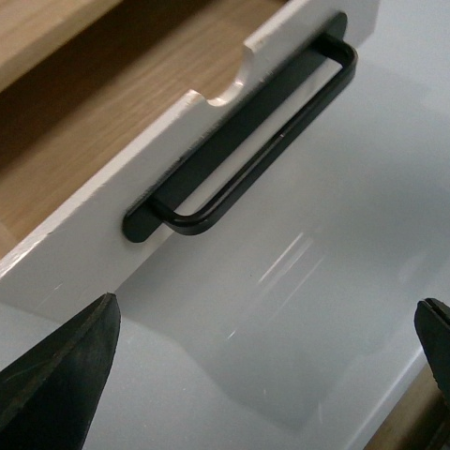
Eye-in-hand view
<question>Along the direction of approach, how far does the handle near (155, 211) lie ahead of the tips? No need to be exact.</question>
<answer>0.11 m</answer>
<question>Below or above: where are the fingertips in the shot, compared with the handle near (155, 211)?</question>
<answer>below</answer>
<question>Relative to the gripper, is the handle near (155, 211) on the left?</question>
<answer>yes</answer>
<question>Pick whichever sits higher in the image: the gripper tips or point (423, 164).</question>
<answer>point (423, 164)</answer>
